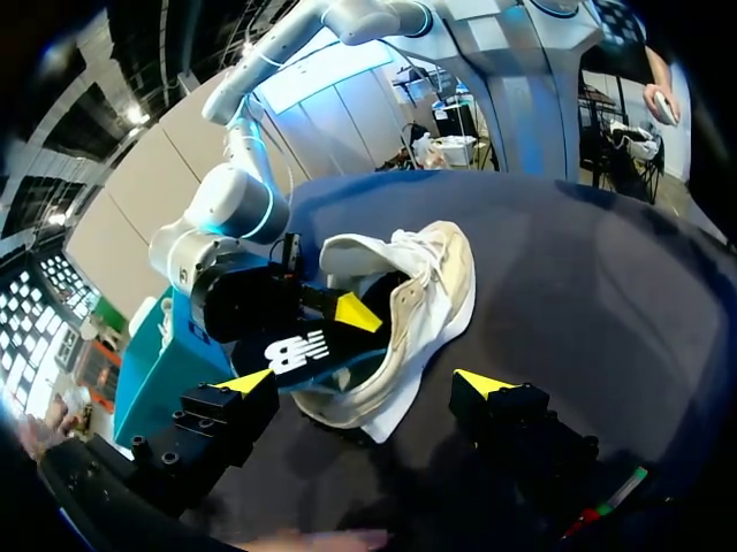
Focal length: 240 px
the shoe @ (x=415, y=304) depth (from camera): 20 centimetres
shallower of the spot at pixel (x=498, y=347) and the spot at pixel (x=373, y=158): The spot at pixel (x=498, y=347)
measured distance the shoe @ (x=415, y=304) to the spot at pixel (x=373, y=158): 274 centimetres
